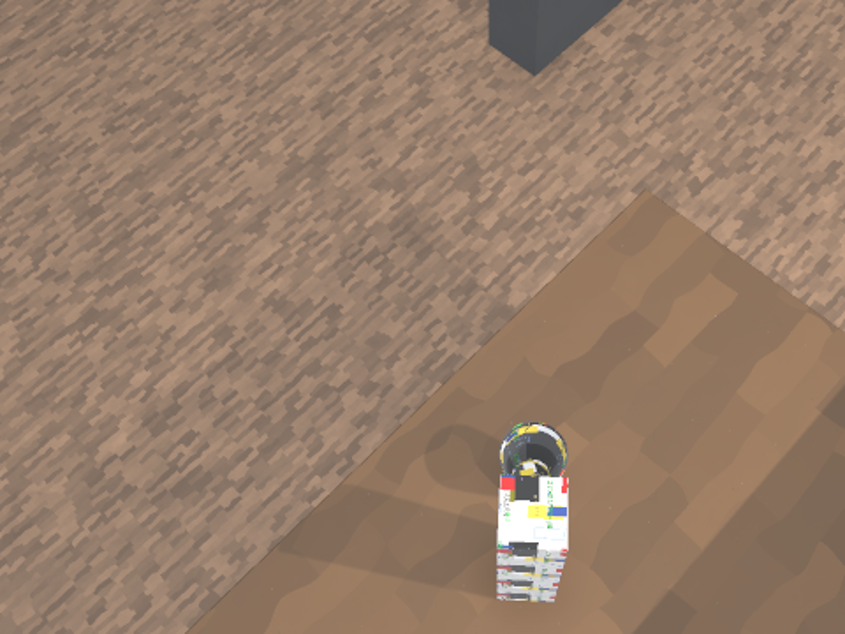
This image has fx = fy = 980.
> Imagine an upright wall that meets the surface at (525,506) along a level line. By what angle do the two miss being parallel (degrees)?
90
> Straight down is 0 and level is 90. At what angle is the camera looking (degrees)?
27
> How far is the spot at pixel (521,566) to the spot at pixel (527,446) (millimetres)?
207
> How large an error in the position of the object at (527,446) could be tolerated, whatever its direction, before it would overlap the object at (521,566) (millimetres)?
33
